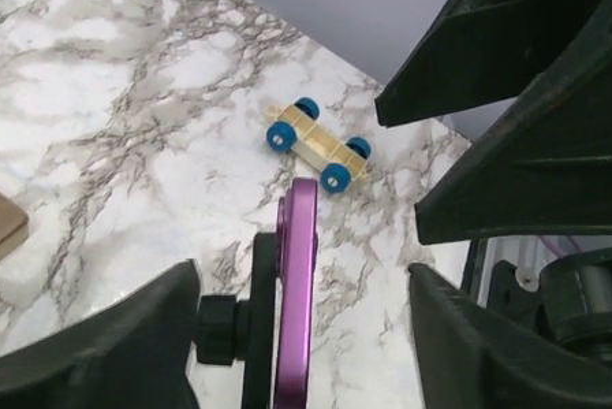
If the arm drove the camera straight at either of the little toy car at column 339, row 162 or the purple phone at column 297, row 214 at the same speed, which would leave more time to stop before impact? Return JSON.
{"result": "the little toy car"}
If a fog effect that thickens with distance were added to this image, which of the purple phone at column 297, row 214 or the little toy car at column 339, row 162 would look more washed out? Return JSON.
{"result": "the little toy car"}
